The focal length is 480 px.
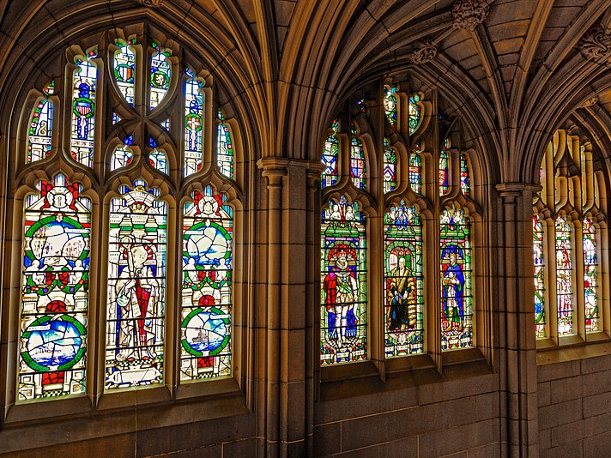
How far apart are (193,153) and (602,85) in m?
5.36

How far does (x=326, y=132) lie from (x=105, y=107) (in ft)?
7.50

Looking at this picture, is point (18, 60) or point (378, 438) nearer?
point (18, 60)

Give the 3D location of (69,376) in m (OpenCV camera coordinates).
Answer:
(-2.04, 1.28, 4.09)

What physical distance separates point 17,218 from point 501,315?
5.59 metres

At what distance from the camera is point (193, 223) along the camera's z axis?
4.66m

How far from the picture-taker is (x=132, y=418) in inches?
164

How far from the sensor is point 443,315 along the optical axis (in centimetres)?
614

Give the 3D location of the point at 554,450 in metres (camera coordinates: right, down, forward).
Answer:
(3.36, 2.99, 6.53)

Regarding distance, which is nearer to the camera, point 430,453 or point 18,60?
point 18,60

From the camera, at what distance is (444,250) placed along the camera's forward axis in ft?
20.4

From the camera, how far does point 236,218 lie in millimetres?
4860

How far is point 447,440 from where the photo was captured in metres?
5.70

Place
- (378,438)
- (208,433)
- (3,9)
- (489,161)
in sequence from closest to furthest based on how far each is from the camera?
(3,9) < (208,433) < (378,438) < (489,161)

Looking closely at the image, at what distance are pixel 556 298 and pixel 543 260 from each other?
57 cm

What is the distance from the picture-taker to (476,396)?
5973 mm

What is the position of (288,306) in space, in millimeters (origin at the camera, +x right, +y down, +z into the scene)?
(-161, 742, 4564)

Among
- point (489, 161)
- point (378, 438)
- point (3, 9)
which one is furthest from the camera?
point (489, 161)

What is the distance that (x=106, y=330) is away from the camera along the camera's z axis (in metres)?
4.21

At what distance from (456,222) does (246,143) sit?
10.2ft

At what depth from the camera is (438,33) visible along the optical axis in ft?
18.0

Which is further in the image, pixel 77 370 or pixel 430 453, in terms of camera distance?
pixel 430 453

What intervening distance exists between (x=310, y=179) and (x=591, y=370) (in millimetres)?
5295
